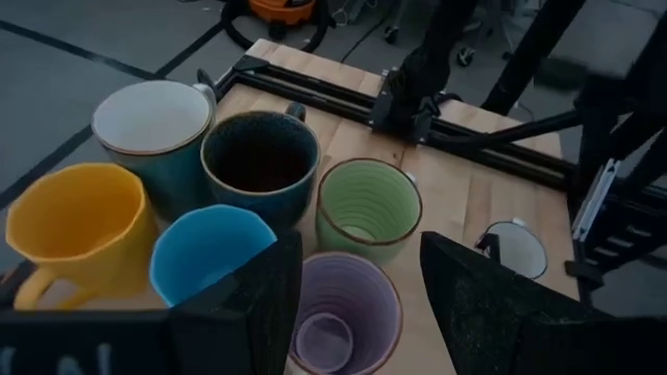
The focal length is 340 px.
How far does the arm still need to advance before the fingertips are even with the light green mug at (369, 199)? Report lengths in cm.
20.6 centimeters
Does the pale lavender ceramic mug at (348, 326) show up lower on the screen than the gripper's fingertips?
yes
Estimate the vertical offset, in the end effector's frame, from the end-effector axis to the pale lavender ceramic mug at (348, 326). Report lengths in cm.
down by 15.0 centimeters
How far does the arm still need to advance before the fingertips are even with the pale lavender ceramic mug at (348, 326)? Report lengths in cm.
13.2 centimeters
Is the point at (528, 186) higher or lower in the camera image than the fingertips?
higher
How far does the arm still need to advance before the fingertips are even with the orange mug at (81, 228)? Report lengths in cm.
15.6 centimeters
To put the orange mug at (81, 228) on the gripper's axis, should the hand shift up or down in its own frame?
down
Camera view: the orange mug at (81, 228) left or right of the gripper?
left
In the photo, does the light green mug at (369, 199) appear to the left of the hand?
no
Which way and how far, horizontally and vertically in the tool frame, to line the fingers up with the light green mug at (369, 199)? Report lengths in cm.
right by 2.1 centimeters, then down by 6.4 centimeters
